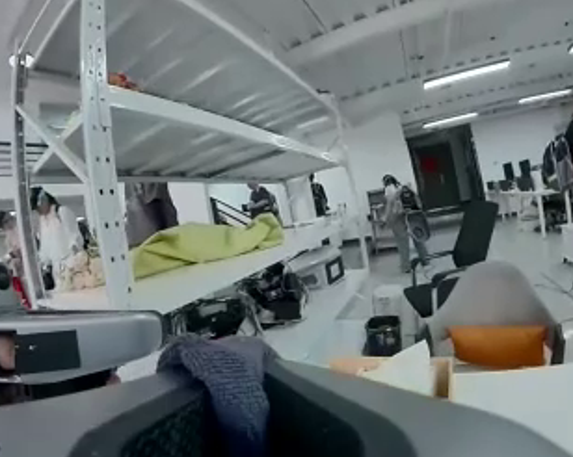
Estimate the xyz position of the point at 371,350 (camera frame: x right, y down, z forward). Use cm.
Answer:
(56.0, 78.7, 173.7)

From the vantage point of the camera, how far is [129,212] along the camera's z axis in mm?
1873

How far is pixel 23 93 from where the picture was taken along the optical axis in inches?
26.49

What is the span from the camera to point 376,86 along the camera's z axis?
13.782ft

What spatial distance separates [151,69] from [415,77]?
431.4 centimetres

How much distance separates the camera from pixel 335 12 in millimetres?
2263

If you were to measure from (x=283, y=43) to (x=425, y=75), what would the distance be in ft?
8.569

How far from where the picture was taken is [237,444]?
7.8cm

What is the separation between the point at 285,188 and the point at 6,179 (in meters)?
6.246

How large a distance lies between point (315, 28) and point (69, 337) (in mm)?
3161

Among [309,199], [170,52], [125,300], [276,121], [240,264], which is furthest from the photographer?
[309,199]

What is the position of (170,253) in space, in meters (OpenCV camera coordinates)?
(-0.353, 0.078, 0.806)

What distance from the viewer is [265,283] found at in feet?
4.990

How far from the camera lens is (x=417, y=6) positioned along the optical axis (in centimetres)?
215.5

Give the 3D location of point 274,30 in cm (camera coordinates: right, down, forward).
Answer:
(-7.5, -192.7, 239.6)

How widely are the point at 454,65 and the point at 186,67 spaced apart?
14.375 ft

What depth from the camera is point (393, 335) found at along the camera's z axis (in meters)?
1.717

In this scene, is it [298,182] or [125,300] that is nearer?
[125,300]

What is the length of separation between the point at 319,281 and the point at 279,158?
0.787 meters

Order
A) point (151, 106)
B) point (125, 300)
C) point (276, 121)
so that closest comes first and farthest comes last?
1. point (125, 300)
2. point (151, 106)
3. point (276, 121)

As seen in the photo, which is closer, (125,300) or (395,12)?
(125,300)

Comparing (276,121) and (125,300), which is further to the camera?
(276,121)

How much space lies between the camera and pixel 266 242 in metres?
0.927
